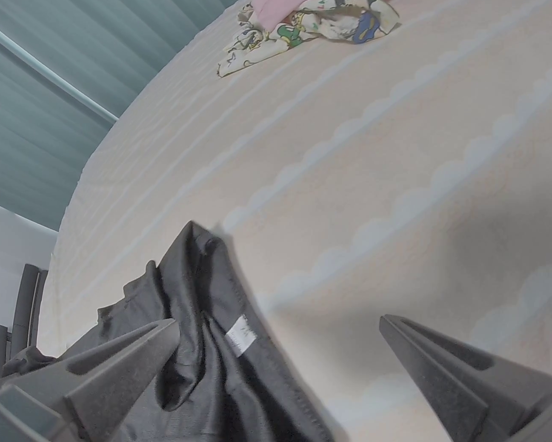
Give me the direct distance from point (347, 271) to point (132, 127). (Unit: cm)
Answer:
About 78.7 cm.
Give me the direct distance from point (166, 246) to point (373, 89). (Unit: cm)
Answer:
About 25.2 cm.
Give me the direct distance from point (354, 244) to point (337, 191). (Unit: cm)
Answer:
About 3.8 cm.
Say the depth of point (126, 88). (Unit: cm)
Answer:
About 115.6 cm.
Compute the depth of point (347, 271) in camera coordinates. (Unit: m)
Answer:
About 0.121 m.
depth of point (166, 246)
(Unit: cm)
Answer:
About 22.4 cm.
